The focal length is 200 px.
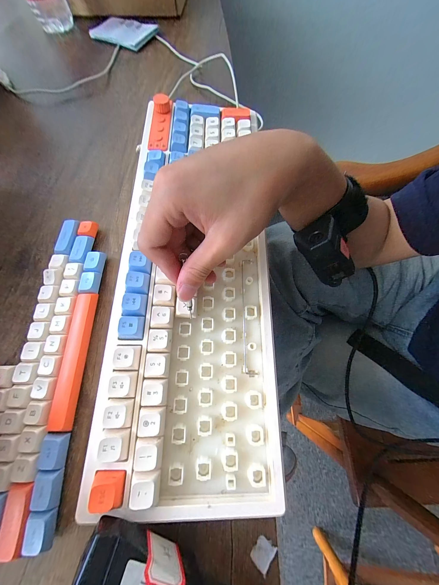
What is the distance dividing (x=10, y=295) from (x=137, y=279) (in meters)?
0.149

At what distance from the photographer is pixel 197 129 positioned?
23.4cm

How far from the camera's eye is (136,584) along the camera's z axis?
0.342 feet

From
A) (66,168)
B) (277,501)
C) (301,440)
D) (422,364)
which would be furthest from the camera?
(301,440)

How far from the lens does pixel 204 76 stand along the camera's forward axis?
1.157 ft

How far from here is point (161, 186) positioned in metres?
0.113

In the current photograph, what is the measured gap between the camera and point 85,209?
0.791 ft

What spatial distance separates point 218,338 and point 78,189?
253 mm

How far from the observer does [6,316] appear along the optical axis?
0.654 ft

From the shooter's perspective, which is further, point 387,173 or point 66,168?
point 387,173

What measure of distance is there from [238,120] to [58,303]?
0.956 ft

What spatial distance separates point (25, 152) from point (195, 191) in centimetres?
32.5

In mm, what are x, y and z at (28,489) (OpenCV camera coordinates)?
(-139, 143, 147)

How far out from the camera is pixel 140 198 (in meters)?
0.193

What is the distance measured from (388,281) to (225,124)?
1.070 ft

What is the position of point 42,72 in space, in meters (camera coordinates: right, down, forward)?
(-0.380, -0.471, 0.434)

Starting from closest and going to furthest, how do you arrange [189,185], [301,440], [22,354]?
1. [189,185]
2. [22,354]
3. [301,440]

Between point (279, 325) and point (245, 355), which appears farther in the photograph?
point (279, 325)

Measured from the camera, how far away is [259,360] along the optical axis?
0.565 ft

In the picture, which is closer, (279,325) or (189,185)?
(189,185)

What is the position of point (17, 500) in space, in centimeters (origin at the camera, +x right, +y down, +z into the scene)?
(-14.4, 14.9, 14.5)

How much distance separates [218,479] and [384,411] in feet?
1.122

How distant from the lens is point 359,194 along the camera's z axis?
0.183 metres
